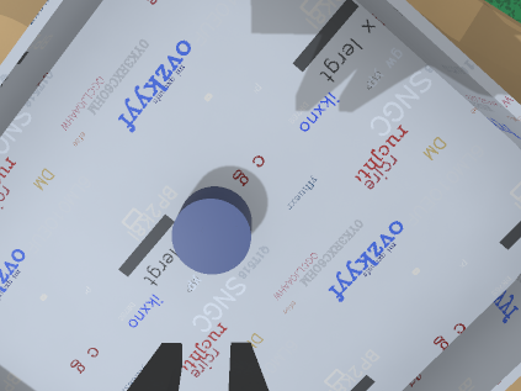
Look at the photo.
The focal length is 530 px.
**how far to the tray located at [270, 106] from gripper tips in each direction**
Right 2.4 centimeters, up 6.0 centimeters and forward 11.3 centimeters.

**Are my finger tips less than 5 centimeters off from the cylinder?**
No.

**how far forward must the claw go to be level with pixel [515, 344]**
8.0 centimeters.

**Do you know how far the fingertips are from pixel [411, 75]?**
16.0 centimeters.

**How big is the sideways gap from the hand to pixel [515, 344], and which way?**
Right 13.1 centimeters.

